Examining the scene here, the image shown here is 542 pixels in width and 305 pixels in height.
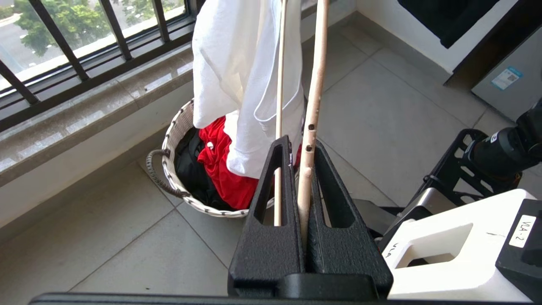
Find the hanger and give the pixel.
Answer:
(314, 84)

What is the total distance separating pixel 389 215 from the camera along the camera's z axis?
0.786 meters

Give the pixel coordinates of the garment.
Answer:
(229, 63)

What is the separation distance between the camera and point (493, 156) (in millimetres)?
555
